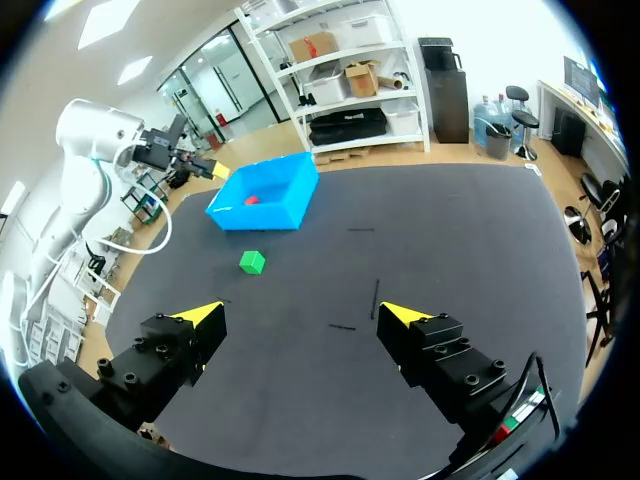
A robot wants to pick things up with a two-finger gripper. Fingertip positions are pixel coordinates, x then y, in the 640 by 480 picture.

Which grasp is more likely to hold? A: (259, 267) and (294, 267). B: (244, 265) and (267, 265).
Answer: B

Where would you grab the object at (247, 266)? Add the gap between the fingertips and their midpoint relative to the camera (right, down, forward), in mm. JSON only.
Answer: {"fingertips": [[242, 272], [268, 264]], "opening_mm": 55, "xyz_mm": [-97, 64, 369]}

